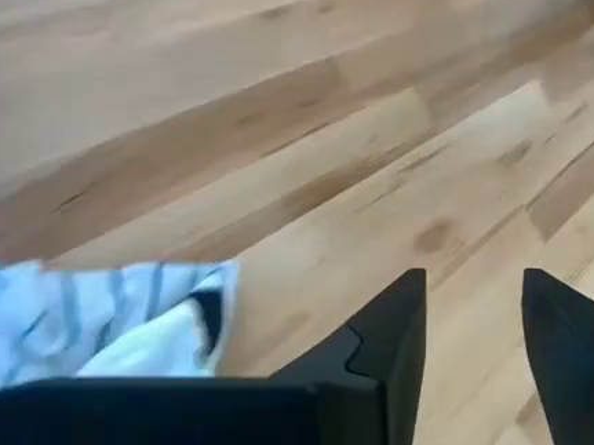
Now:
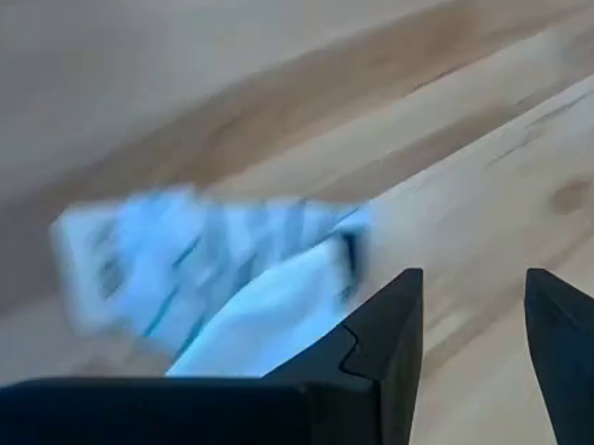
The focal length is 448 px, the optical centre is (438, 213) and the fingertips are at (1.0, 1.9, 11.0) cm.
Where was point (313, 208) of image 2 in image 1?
[172, 271]
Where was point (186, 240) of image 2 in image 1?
[35, 311]
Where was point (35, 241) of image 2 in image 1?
out of view
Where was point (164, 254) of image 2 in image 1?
[13, 324]
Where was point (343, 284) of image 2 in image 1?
[202, 343]
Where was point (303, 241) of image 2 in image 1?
[161, 304]
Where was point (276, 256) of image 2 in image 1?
[139, 317]
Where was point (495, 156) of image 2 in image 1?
[361, 206]
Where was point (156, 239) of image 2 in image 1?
[1, 311]
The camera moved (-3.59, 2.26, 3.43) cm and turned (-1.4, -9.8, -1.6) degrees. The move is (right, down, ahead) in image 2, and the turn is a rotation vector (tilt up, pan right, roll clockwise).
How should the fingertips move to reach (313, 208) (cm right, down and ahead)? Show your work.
In image 1: (172, 271)
Lens distortion: small
Corrected for the turn = (172, 271) rotated by (1.4, 9.8, 1.6) degrees = (266, 250)
Disparity in x = 266 - 313 = -47 px
Pixels from centre = 266 - 438 = -172 px
Depth = (focal length * move right - pixels from centre * move ahead) / disparity = (448 * (-3.59) - (-172) * 3.43) / (-47) = (-1608.32 - (-589.96)) / (-47) = -1018.36 / (-47) = 21.7 cm
Right of the camera = (x - centre x) * depth / focal length = (313 - 438) * 21.7 / 448 = -6.1 cm
Down from the camera = (y - centre y) * depth / focal length = (208 - 213) * 21.7 / 448 = -0.2 cm
From the fingertips = (right, down, depth) - fingertips = (-6.1, -0.2, 21.7) - (1.0, 1.9, 11.0) = (-7.1, -2.1, 10.7) cm
Between the fingers? no
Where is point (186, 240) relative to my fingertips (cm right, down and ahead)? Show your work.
In image 1: (35, 311)
Lens distortion: small
Corrected for the turn = (35, 311) rotated by (1.4, 9.8, 1.6) degrees = (156, 280)
Disparity in y = 280 - 240 = 40 px
Pixels from centre = 280 - 213 = 67 px
Depth = (focal length * move down - pixels from centre * move ahead) / disparity = (448 * 2.26 - 67 * 3.43) / 40 = (1012.48 - 229.81) / 40 = 782.67 / 40 = 19.6 cm
Right of the camera = (x - centre x) * depth / focal length = (186 - 438) * 19.6 / 448 = -11.0 cm
Down from the camera = (y - centre y) * depth / focal length = (240 - 213) * 19.6 / 448 = 1.2 cm
From the fingertips = (right, down, depth) - fingertips = (-11.0, 1.2, 19.6) - (1.0, 1.9, 11.0) = (-12.0, -0.7, 8.6) cm
Between the fingers? no
